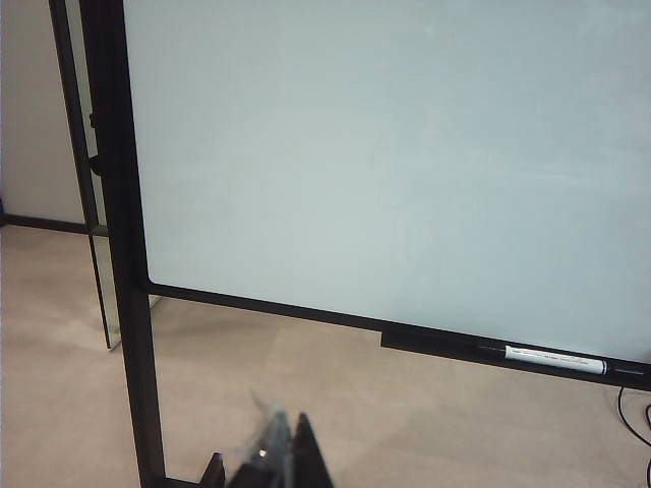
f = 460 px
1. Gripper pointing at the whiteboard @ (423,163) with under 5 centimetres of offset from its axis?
No
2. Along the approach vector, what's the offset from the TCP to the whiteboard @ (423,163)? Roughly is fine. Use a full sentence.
The forward offset of the whiteboard @ (423,163) from the gripper's fingertips along the approach axis is 15 inches.
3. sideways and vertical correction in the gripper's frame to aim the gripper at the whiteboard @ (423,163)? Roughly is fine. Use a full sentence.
To center the whiteboard @ (423,163) on the tool axis, the gripper moves 4 inches right and 3 inches down.
